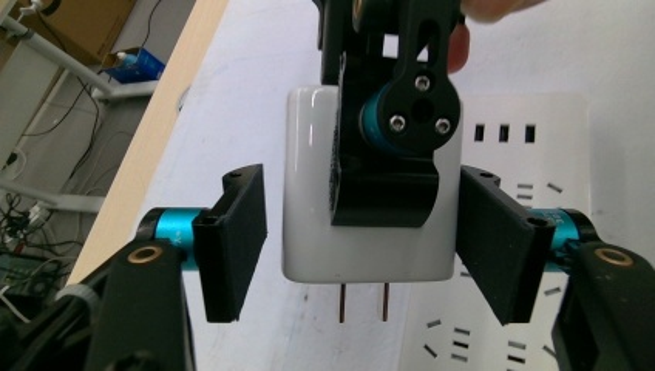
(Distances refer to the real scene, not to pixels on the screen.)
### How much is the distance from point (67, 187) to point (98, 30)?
90.7 cm

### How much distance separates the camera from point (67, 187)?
161.7 cm

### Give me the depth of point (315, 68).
32.5 cm

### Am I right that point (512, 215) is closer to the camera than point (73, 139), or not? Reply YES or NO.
YES

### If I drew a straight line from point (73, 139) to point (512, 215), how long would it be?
219.0 cm

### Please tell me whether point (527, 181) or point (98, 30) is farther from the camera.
Point (98, 30)

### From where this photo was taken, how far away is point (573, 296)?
6.6 cm

